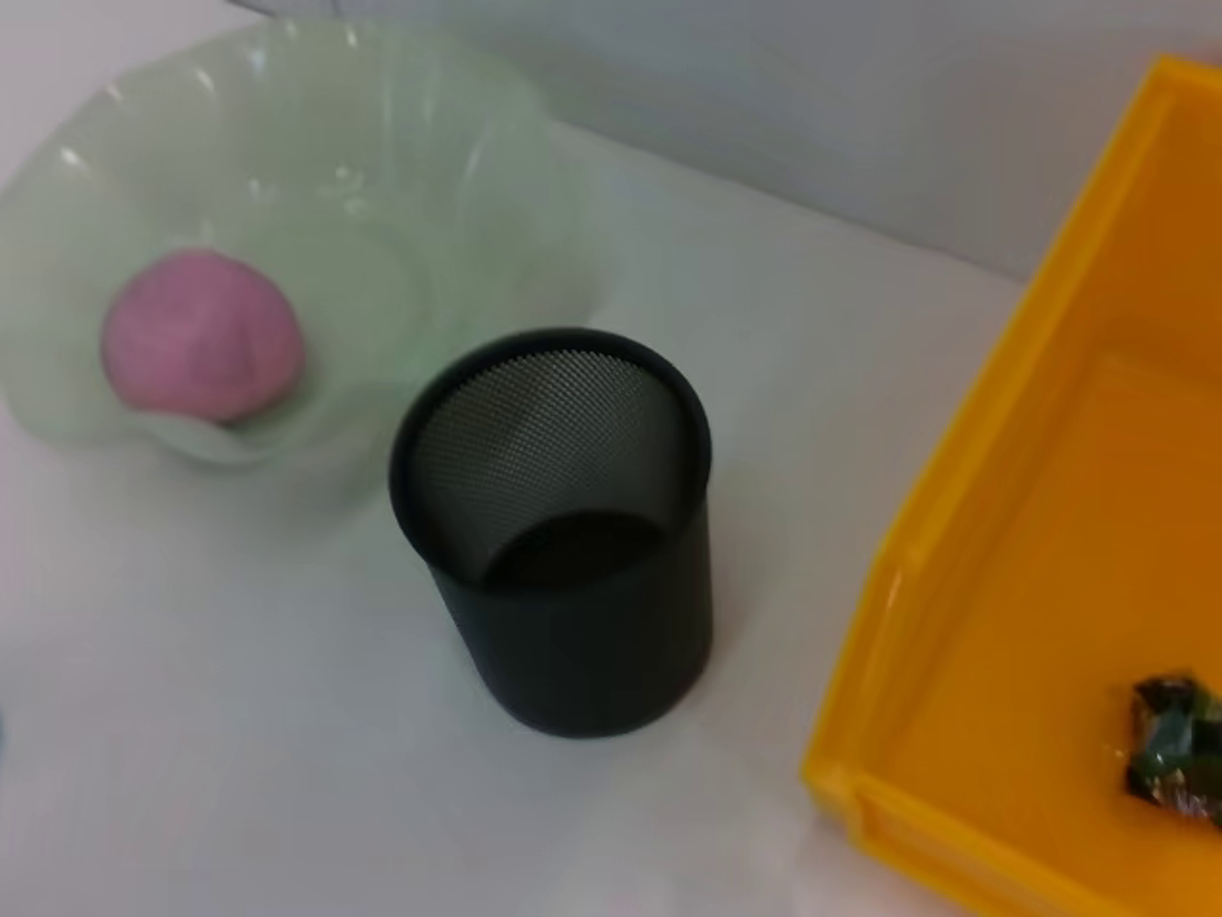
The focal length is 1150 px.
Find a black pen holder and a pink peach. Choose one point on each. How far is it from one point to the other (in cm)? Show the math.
Black pen holder: at (564, 537), depth ≈ 38.7 cm
Pink peach: at (201, 335), depth ≈ 39.0 cm
Difference in the image plane ≈ 13.9 cm
Depth difference = 39.0 - 38.7 = 0.3 cm
Total distance = sqrt(difference in the image plane^2 + depth difference^2) = sqrt(13.9^2 + 0.3^2) = 13.9 cm
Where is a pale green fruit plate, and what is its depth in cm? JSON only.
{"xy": [442, 172], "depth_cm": 47.4}
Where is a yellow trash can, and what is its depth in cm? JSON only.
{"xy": [993, 633], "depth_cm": 35.8}
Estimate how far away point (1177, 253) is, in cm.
36.2
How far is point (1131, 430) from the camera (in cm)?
39.3
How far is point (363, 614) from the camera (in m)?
0.39
